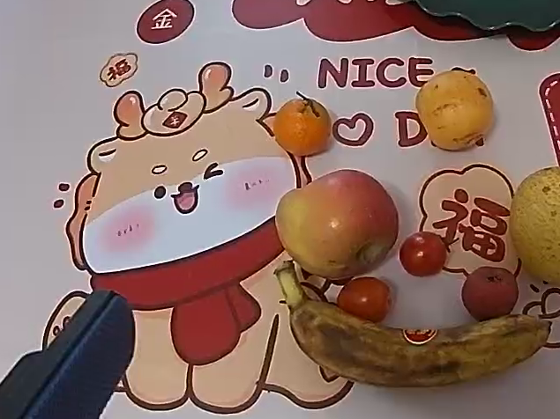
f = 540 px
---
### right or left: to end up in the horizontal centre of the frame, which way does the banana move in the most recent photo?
left

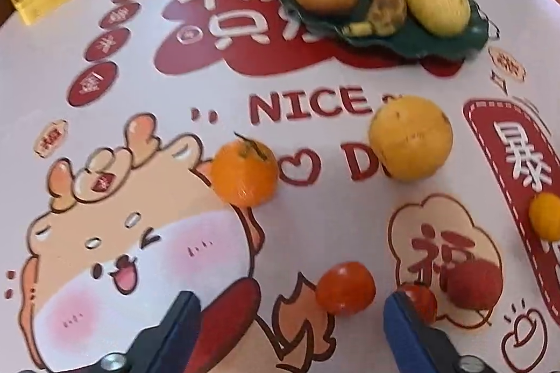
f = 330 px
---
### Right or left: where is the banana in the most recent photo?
right

